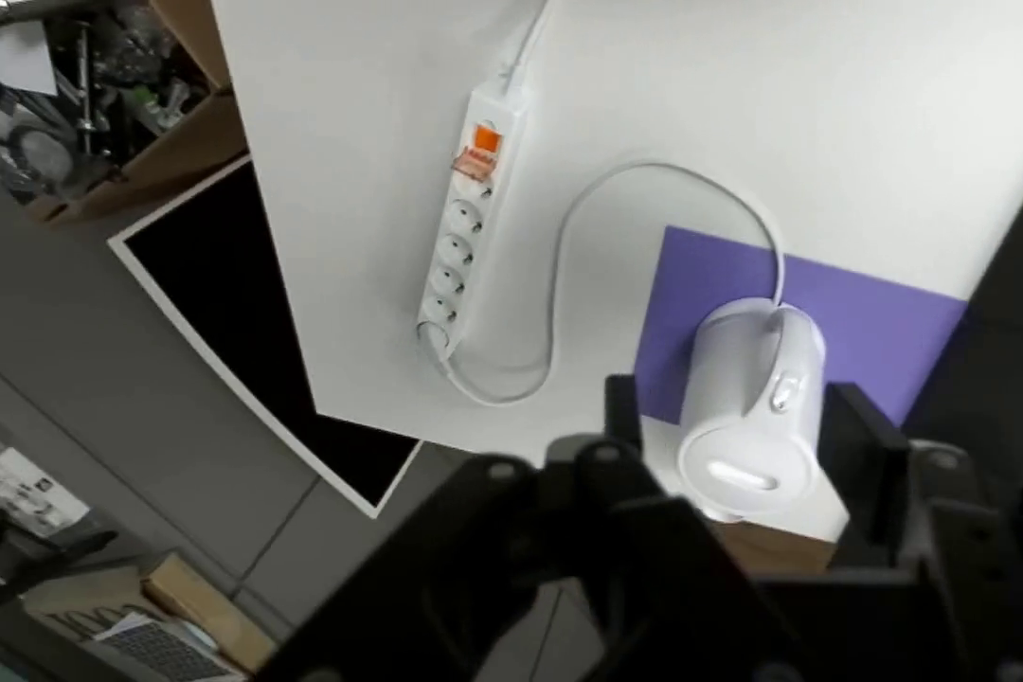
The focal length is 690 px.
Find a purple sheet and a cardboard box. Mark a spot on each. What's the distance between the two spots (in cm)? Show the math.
Purple sheet: at (884, 320), depth ~ 68.5 cm
Cardboard box: at (80, 604), depth ~ 132.4 cm
Offset across the image ~ 137.8 cm
Depth offset = 132.4 - 68.5 = 63.9 cm
Total distance = sqrt(offset across the image**2 + depth offset**2) = sqrt(137.8**2 + 63.9**2) = 151.9 cm
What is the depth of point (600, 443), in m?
0.128
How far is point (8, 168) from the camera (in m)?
1.169
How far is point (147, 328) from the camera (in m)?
1.363
